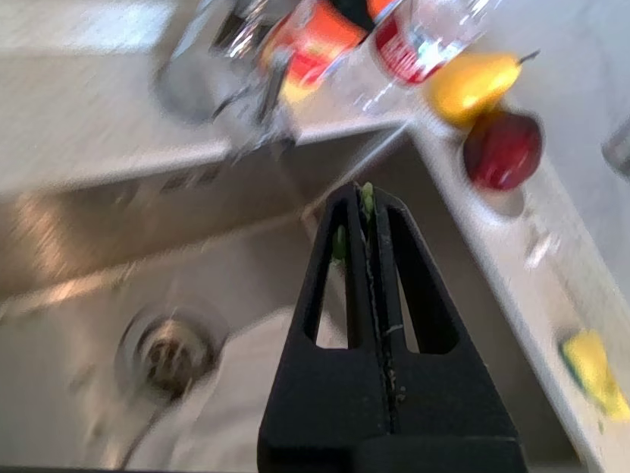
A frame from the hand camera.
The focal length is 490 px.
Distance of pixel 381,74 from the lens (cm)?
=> 41.3
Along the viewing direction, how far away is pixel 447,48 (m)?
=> 0.382
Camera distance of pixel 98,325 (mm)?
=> 480
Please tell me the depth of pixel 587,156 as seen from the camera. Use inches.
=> 20.7
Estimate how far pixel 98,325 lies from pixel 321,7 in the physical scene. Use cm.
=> 35.6
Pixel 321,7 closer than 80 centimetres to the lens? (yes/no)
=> Yes.
